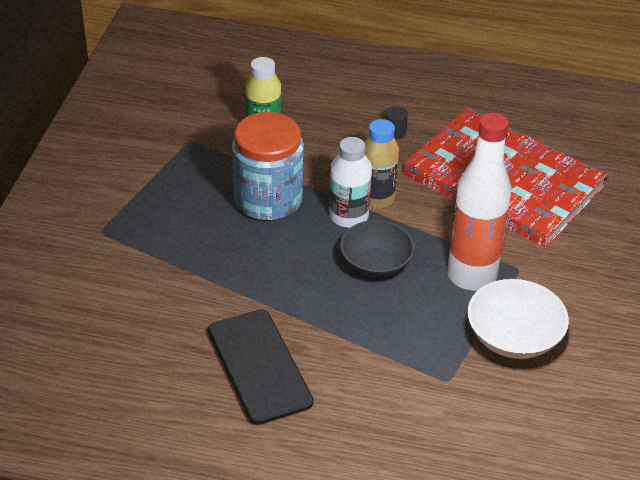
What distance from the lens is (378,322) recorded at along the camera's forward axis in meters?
1.533

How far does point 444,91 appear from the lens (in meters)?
1.844

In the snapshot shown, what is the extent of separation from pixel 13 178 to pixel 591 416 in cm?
88.4

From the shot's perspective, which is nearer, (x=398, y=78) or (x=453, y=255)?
(x=453, y=255)

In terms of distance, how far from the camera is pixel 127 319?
1.529 m

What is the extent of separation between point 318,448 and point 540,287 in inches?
12.83

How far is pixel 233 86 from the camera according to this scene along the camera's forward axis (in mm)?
1842

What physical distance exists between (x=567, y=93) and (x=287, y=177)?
469mm

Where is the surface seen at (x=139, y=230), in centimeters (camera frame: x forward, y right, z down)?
(163.3, -22.0, -1.2)

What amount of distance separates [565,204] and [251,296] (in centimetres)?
41.0

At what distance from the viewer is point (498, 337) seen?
1515 mm

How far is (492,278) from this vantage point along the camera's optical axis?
1570 mm

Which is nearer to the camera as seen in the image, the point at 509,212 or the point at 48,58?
the point at 509,212

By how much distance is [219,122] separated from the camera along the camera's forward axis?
1786mm

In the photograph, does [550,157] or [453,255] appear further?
[550,157]

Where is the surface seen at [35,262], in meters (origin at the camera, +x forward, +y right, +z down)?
(1.591, -0.338, 0.027)

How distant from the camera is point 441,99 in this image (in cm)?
183.1
